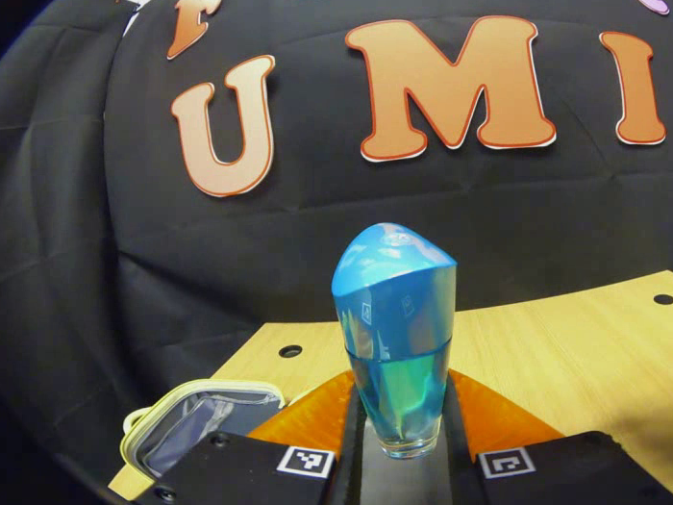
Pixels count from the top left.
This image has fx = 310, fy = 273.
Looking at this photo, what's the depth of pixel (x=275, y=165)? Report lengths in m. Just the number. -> 0.615
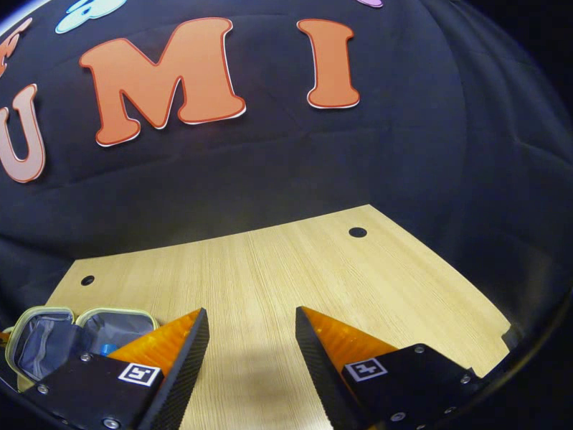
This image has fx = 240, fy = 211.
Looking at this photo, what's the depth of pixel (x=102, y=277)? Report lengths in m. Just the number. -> 0.478
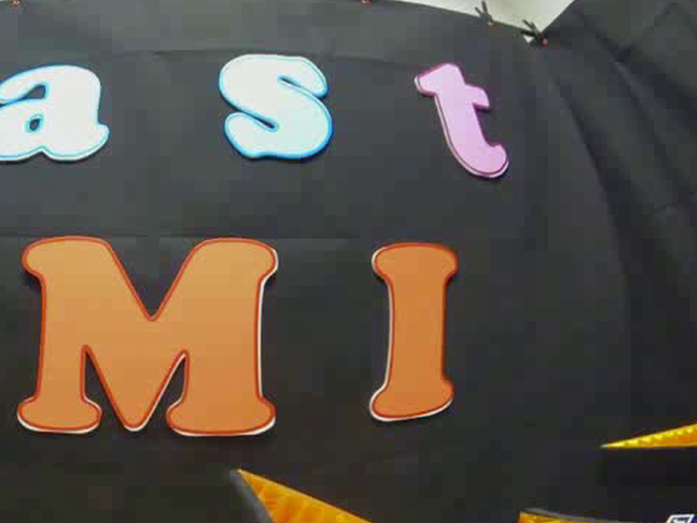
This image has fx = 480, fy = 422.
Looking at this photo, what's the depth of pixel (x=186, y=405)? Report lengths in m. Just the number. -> 0.622
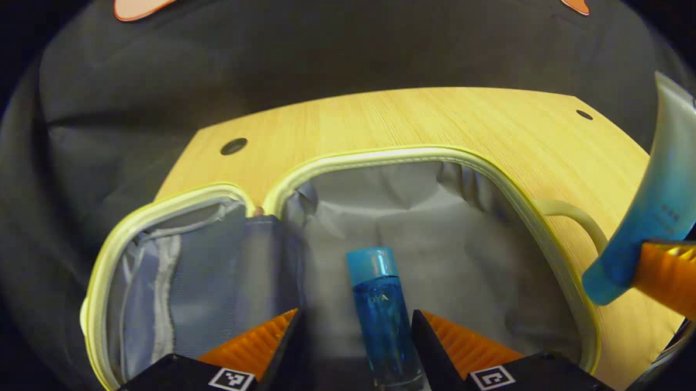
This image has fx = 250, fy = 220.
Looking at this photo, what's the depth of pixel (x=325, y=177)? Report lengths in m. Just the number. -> 0.258
